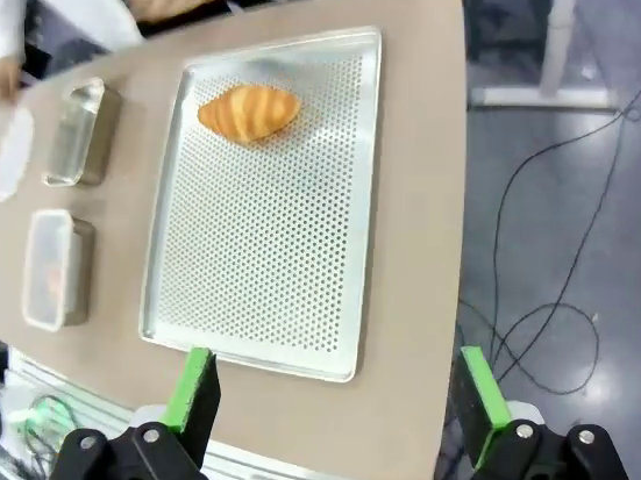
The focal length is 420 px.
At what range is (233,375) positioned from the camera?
1.600 ft

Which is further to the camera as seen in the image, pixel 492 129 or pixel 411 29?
pixel 492 129

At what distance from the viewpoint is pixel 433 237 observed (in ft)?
1.392

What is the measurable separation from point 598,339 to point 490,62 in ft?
3.178

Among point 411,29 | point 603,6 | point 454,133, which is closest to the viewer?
point 454,133

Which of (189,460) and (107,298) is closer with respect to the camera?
(189,460)

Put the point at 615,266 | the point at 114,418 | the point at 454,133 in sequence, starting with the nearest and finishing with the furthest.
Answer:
the point at 454,133 → the point at 114,418 → the point at 615,266

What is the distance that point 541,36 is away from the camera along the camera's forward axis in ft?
3.553

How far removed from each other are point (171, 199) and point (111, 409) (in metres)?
0.490

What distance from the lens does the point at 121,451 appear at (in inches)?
3.45

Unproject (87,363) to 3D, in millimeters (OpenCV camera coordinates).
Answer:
(-375, 197, 589)

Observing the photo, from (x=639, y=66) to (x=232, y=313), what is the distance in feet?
4.920

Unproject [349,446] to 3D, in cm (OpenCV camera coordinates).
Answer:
(3.0, 22.6, 42.3)

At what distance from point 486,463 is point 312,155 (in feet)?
1.435

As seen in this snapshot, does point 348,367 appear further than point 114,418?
No

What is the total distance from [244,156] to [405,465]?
0.413 meters

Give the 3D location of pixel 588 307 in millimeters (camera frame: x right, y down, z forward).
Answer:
(803, 205, 1084)

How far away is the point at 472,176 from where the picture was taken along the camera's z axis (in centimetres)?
126.2

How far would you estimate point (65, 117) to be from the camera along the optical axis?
0.650 metres

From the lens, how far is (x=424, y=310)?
41.7 cm

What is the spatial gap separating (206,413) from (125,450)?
0.106 ft

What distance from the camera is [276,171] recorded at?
0.503 meters

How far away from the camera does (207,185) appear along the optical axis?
1.776ft
